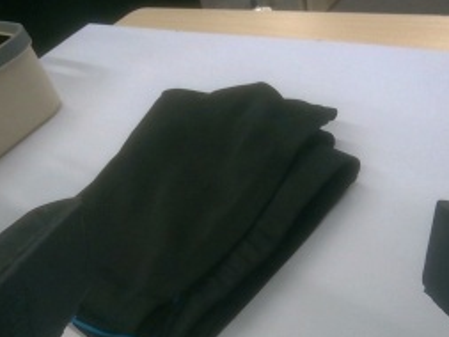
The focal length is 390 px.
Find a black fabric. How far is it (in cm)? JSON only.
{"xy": [226, 176], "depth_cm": 24.4}
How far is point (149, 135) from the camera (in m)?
0.302
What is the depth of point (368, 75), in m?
0.329
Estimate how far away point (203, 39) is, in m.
0.461
